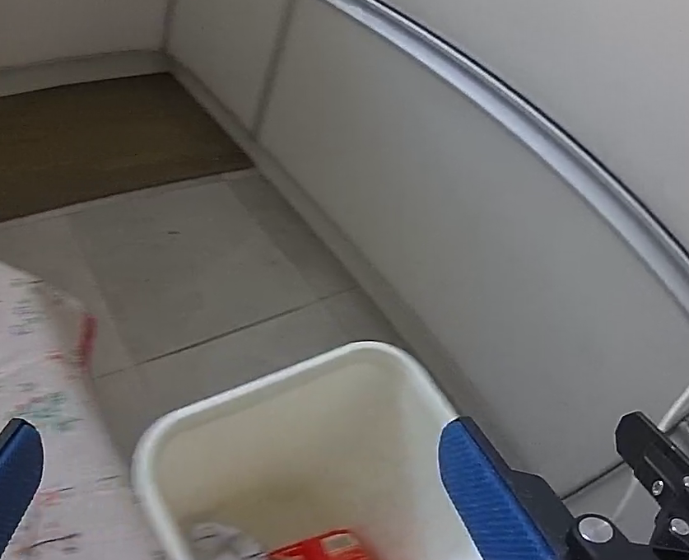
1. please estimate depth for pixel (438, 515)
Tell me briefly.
Close to 15.0 inches.
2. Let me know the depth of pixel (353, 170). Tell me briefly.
Estimated at 27.1 inches.
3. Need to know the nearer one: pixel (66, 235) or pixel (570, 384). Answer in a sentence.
It's pixel (570, 384).
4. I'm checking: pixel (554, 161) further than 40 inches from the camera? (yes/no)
no
